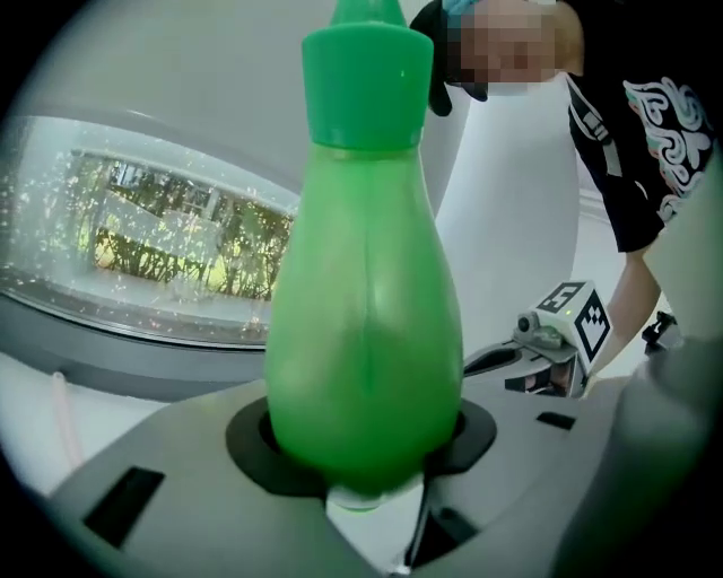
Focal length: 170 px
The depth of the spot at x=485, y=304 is 31.9 centimeters.
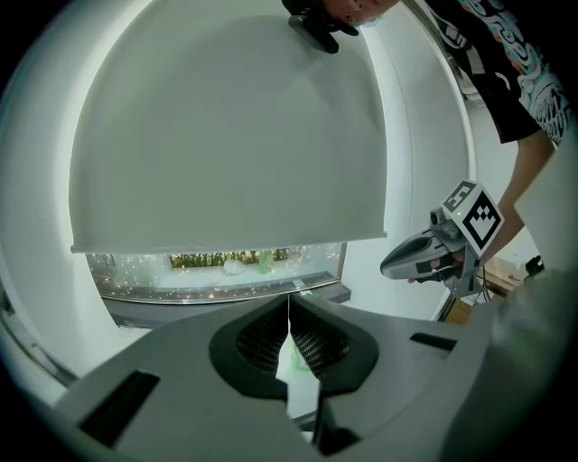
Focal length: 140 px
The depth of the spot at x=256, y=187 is 22.0 centimeters.
